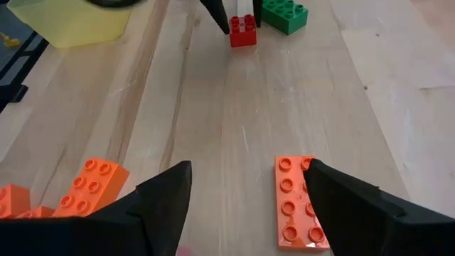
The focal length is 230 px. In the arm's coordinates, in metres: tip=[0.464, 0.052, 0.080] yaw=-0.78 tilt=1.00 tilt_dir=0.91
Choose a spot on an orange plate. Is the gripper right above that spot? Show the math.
Orange plate: at (302, 203)
Spot straight below the gripper: (261, 216)
Error right in the image ≈ 0.029 m
Error up in the image ≈ 0.002 m
Image right, in the arm's axes = (cos(yaw), sin(yaw)) = (cos(-0.78), sin(-0.78)) = (0.711, -0.703)
Image up, in the arm's axes = (-sin(yaw), cos(yaw)) = (0.703, 0.711)
Move = error right × image right + error up × image up = 0.029 × (0.711, -0.703) + 0.002 × (0.703, 0.711) = (0.022, -0.019) m
Goal = tip + move = (0.464, 0.052) + (0.022, -0.019) = (0.486, 0.033) m
Length of the move = √(0.022² + (-0.019)²) = 0.029 m
Lined up (within 0.02 m)? 0.029 ≥ 0.02, so no
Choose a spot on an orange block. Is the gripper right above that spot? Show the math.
Orange block: at (92, 185)
Spot straight below the gripper: (261, 216)
Error right in the image ≈ -0.132 m
Error up in the image ≈ 0.023 m
Image right, in the arm's axes = (cos(yaw), sin(yaw)) = (cos(-0.78), sin(-0.78)) = (0.711, -0.703)
Image up, in the arm's axes = (-sin(yaw), cos(yaw)) = (0.703, 0.711)
Move = error right × image right + error up × image up = -0.132 × (0.711, -0.703) + 0.023 × (0.703, 0.711) = (-0.078, 0.109) m
Goal = tip + move = (0.464, 0.052) + (-0.078, 0.109) = (0.386, 0.161) m
Length of the move = √((-0.078)² + 0.109²) = 0.134 m
Lined up (within 0.02 m)? 0.134 ≥ 0.02, so no
